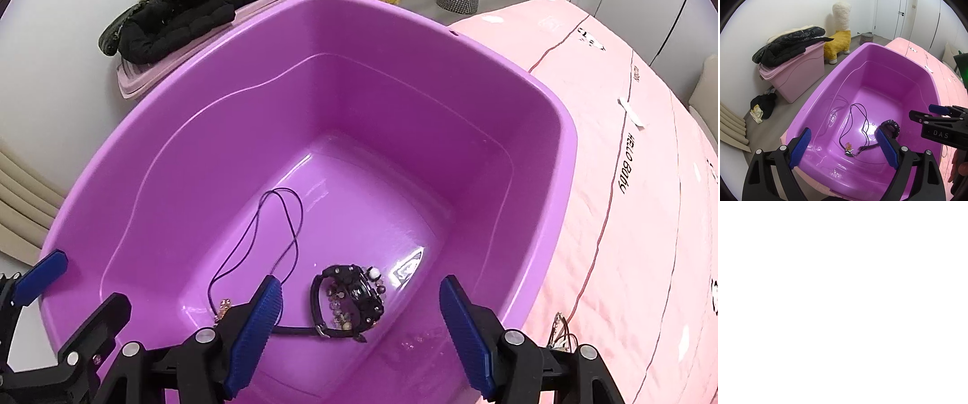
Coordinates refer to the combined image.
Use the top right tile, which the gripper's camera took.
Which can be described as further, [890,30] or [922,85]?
[890,30]

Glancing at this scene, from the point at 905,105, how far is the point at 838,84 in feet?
0.968

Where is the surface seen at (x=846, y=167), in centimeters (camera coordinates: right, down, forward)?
(0.6, 18.1, 22.2)

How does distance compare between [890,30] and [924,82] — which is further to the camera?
[890,30]

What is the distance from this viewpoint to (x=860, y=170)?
221 mm

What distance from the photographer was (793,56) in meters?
0.596

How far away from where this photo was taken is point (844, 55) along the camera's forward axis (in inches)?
55.67

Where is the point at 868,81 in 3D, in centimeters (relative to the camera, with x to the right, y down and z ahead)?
(9.6, -8.8, 36.3)

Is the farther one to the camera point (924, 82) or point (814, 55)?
point (814, 55)

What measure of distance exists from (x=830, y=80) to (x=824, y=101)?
0.035m

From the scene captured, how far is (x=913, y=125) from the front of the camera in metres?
0.218

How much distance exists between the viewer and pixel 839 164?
0.225 metres

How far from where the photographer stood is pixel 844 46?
1247 millimetres

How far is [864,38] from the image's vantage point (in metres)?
1.503

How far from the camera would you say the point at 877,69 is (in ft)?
1.021

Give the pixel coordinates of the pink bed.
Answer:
[936, 74]

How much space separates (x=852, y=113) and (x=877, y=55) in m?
0.216

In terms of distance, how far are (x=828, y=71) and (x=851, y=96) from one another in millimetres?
986
